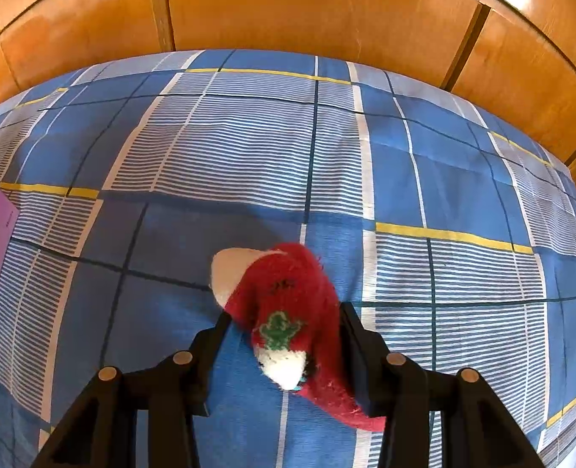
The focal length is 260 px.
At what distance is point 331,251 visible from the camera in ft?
0.445

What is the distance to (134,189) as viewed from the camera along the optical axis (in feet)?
0.468

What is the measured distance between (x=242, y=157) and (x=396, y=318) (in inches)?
5.17

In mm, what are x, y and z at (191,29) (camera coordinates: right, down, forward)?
(-122, -259, 236)

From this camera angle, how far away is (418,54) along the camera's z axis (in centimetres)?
23.9

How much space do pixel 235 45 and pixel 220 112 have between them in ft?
0.540

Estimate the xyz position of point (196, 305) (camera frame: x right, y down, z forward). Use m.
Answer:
(-0.044, 0.034, 0.116)

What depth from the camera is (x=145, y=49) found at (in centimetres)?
25.3

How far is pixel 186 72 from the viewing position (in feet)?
0.684

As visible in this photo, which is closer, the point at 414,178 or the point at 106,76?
the point at 414,178

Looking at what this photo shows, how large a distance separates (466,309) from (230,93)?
23.6 cm

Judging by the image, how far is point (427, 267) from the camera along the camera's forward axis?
0.446 feet

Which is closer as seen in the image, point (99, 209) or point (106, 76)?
point (99, 209)

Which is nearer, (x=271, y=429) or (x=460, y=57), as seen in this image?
(x=271, y=429)

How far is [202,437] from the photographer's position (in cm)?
8.6

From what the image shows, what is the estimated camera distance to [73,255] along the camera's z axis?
0.389 ft

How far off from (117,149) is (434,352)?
0.246m

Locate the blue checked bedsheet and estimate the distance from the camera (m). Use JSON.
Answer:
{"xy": [251, 147], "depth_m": 0.164}
